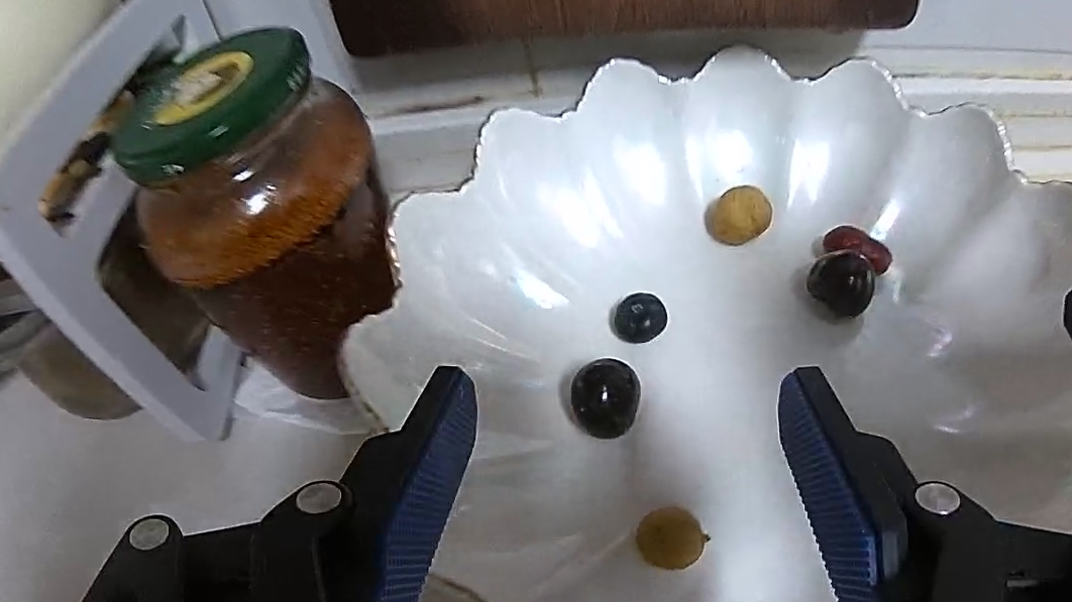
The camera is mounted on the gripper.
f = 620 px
Prompt: Which direction should a lid resting on the blueberry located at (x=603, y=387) be shifted in the image to cover the jar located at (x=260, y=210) instead, right or left?
Response: Left

Prompt: If the image were rotated 180 degrees, which side of the blueberry would the jar be on, right or left?
Response: Right

